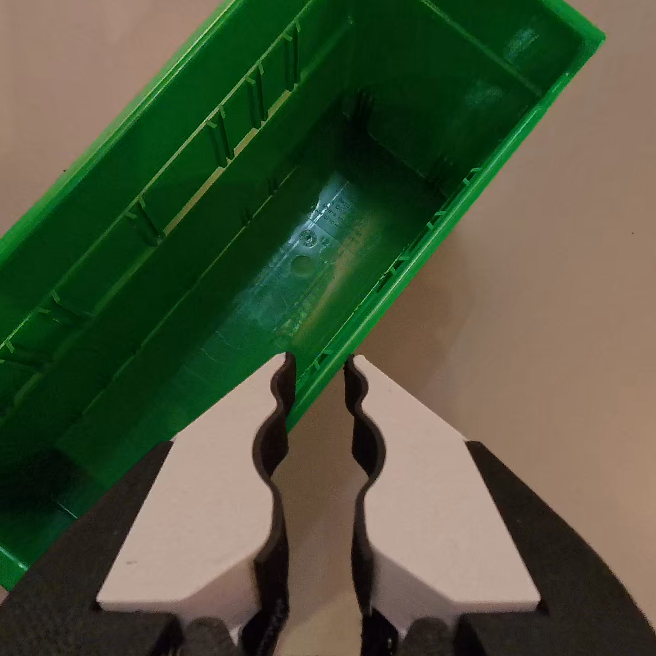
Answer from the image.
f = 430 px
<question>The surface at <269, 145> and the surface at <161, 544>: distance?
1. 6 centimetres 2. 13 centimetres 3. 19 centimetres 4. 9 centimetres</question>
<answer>3.</answer>
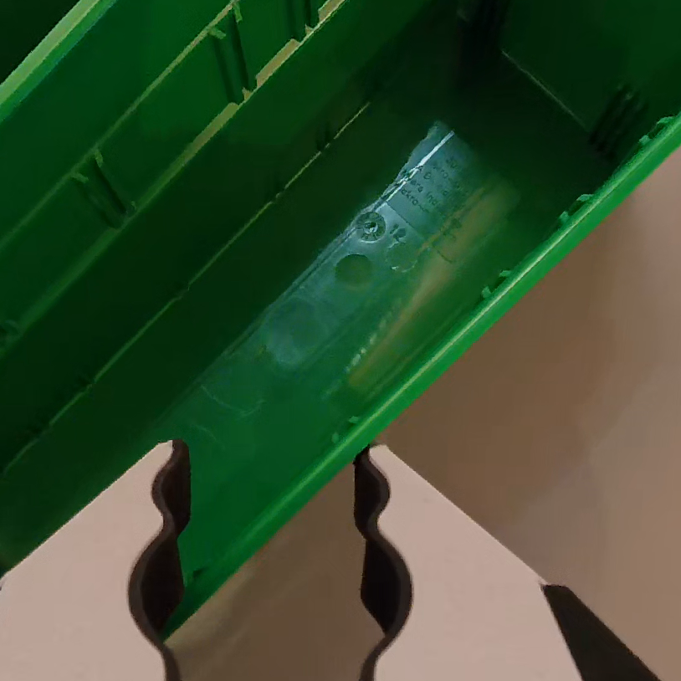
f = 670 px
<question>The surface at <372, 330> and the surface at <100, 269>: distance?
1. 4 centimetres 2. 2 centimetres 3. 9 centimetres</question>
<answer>3.</answer>
